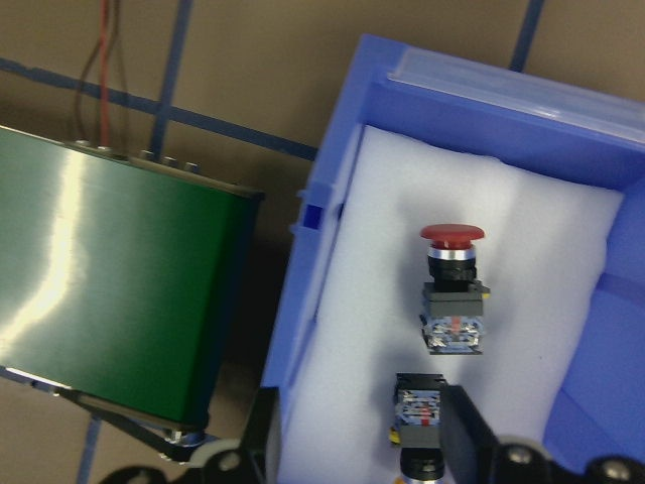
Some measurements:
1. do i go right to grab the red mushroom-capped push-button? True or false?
True
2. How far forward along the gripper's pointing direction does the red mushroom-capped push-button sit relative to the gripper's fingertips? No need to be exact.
12 centimetres
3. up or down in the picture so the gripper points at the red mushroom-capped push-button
Up
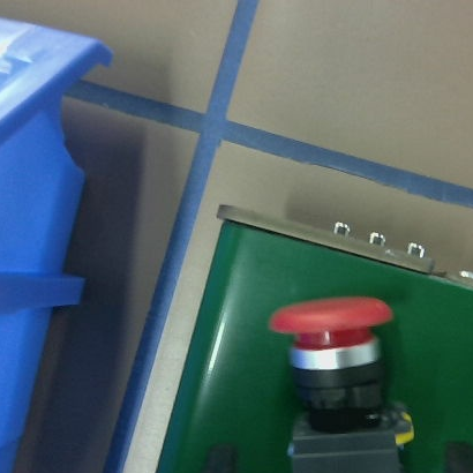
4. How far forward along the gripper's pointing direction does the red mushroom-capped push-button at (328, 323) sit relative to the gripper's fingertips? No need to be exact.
2 centimetres
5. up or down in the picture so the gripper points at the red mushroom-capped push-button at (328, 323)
Up
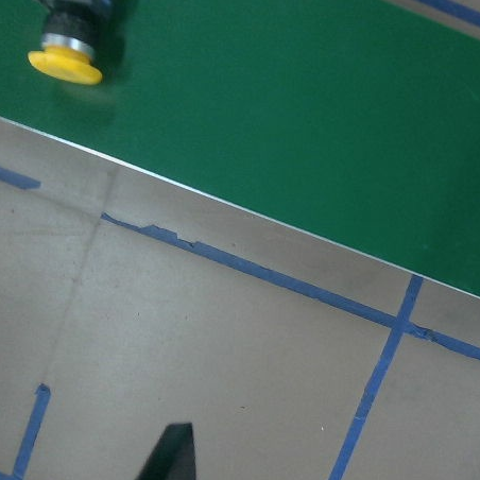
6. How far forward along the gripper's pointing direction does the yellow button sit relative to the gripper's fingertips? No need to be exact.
14 centimetres
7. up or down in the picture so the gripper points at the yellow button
Up
